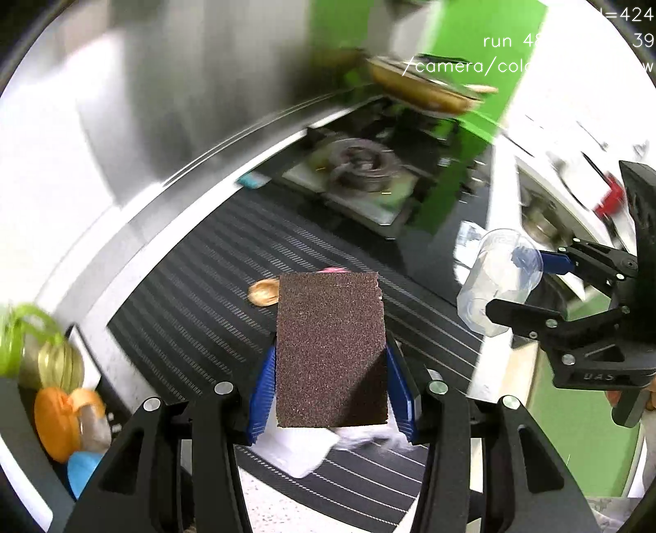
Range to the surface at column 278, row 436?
16.8 centimetres
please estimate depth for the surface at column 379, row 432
20.5 centimetres
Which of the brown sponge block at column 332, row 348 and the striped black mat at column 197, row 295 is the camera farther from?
The striped black mat
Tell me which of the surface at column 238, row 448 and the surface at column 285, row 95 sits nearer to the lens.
The surface at column 238, row 448
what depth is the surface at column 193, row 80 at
22.0 centimetres
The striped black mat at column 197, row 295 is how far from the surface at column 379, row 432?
25.4 centimetres
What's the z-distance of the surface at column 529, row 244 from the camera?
14.6 centimetres
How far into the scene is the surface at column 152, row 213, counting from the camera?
28.7 centimetres
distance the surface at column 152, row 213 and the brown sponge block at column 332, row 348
33.7 centimetres
